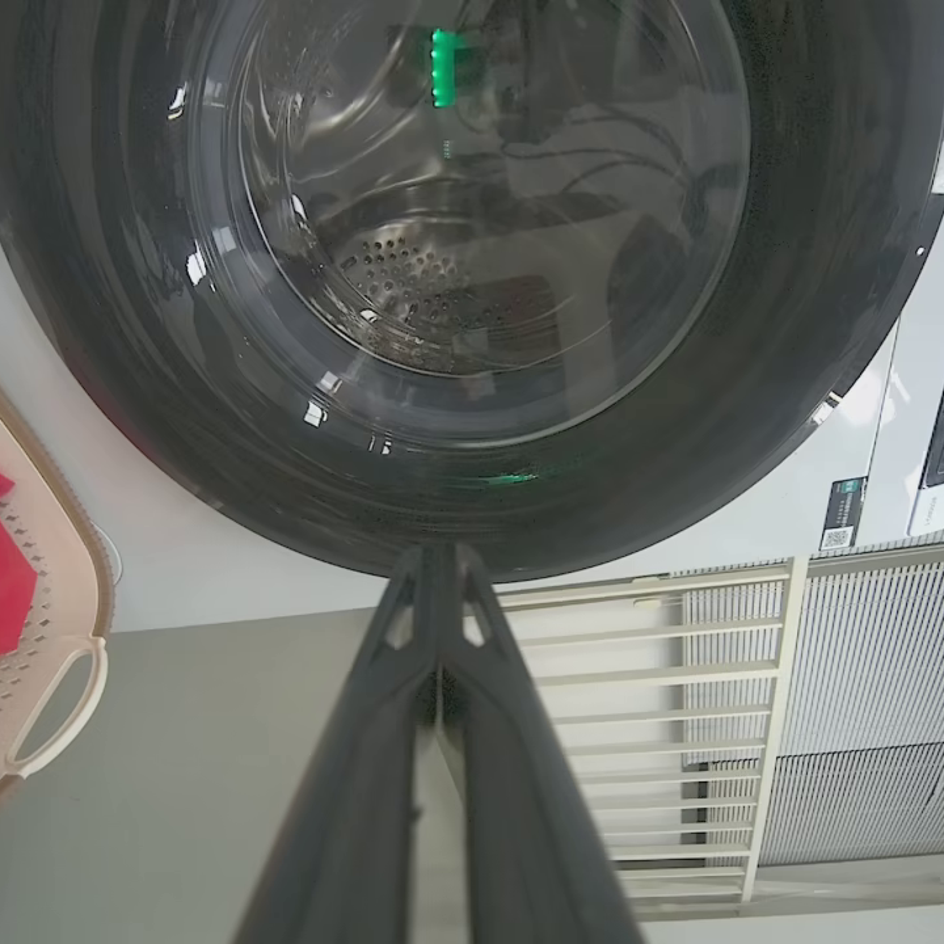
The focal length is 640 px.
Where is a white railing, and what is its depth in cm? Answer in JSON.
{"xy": [647, 681], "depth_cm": 208.2}
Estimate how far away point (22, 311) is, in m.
0.414
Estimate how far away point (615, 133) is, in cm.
35.7
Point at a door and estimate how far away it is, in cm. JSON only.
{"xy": [121, 341], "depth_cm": 38.9}
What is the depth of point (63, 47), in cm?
30.0
